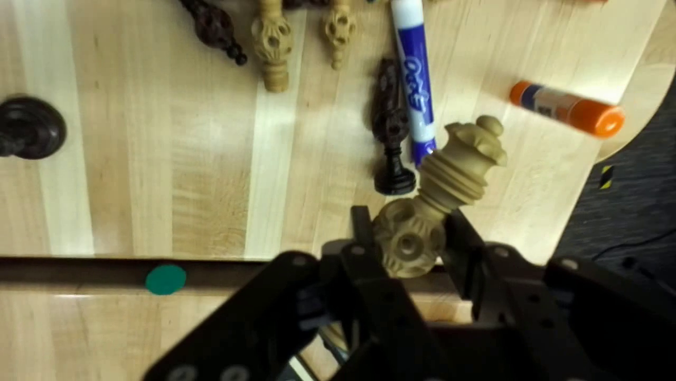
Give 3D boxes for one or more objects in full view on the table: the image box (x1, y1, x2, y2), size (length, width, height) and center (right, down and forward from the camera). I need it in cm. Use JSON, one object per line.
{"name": "orange glue stick", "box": [510, 81, 625, 139], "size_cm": [1.8, 1.7, 8.4], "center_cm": [14.1, -5.6, 25.2]}
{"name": "dark wooden chess piece", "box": [371, 59, 416, 195], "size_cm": [8.9, 2.6, 2.7], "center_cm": [3.6, -4.3, 26.5]}

